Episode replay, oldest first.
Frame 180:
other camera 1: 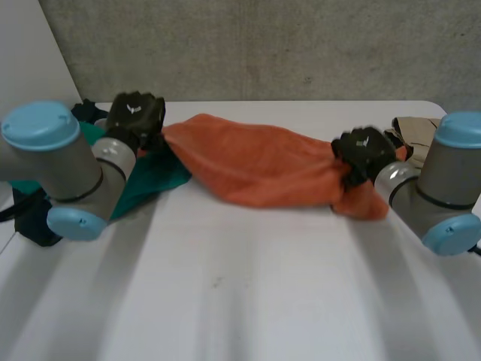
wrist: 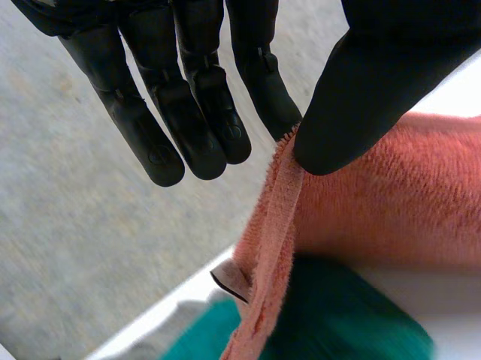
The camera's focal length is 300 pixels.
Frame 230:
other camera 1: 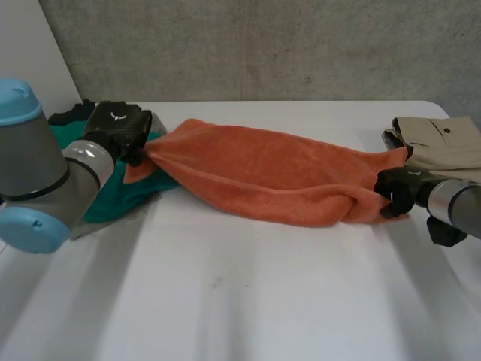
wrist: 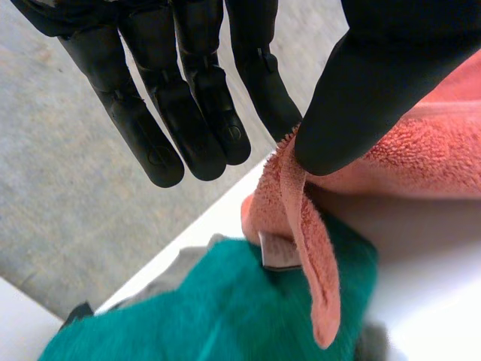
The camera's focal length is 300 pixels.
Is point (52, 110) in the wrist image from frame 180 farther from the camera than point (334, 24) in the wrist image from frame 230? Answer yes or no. No
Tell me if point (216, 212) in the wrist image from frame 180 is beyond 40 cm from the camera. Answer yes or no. Yes
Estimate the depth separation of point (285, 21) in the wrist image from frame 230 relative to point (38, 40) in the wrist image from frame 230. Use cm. About 14.5 cm
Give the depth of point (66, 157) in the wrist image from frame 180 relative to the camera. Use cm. About 48.9 cm
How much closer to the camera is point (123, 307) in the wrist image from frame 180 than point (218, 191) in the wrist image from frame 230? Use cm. 12.0 cm
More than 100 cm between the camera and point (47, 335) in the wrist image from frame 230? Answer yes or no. No
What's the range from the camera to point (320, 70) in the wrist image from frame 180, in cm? About 62.0 cm
